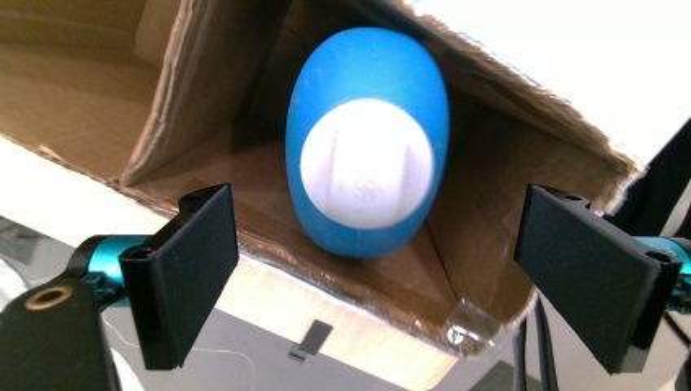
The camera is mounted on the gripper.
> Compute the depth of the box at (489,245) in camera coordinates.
167 mm
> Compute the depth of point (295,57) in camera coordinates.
267 mm
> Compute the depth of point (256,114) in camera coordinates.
281 mm
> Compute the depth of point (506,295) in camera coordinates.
141 mm
